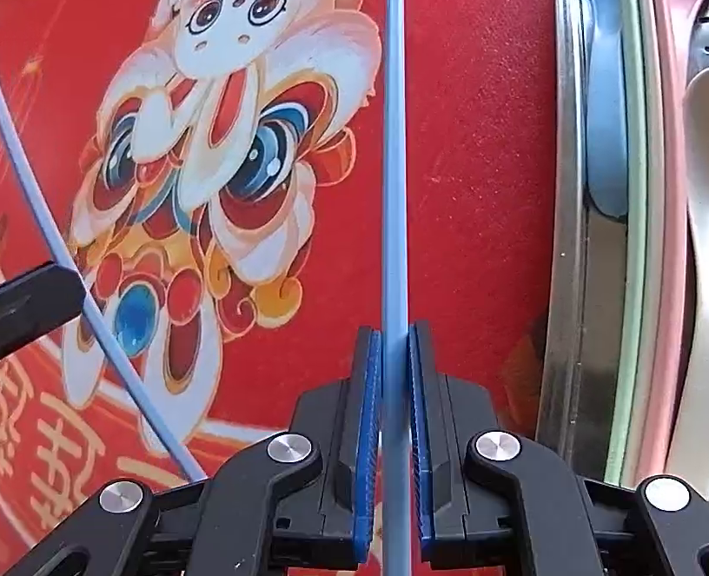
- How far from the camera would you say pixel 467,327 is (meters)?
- It's about 0.192 m away.
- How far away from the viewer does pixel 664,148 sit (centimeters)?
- 15.1 cm or so.
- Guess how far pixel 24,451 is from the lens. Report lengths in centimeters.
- It's about 29.6 cm away.
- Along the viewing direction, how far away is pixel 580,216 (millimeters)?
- Roughly 142 mm from the viewpoint.
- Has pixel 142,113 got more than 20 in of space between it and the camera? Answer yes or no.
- No.
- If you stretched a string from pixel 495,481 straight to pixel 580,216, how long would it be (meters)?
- approx 0.093 m
